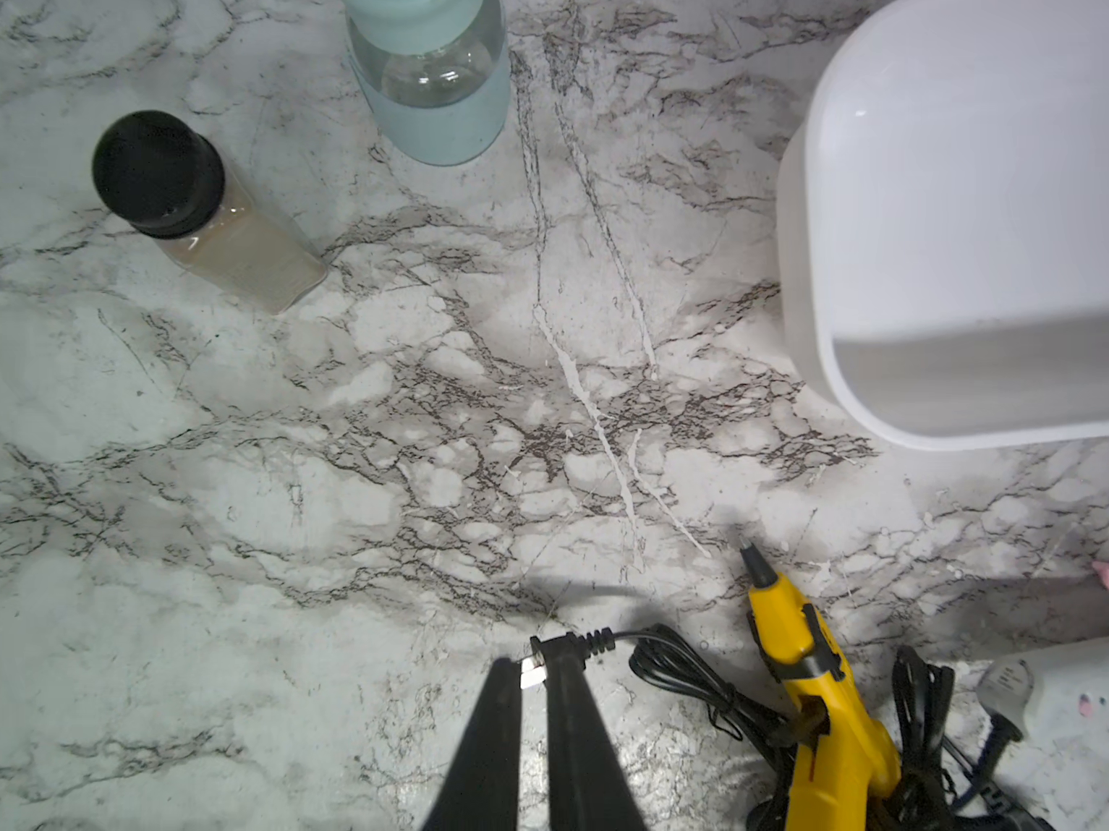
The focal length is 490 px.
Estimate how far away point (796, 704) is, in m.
0.25
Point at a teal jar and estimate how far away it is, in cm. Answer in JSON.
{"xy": [427, 27], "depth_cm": 20.4}
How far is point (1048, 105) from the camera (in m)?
0.26
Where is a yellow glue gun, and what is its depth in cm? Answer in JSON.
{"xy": [846, 772], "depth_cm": 22.1}
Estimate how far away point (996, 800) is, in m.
0.26
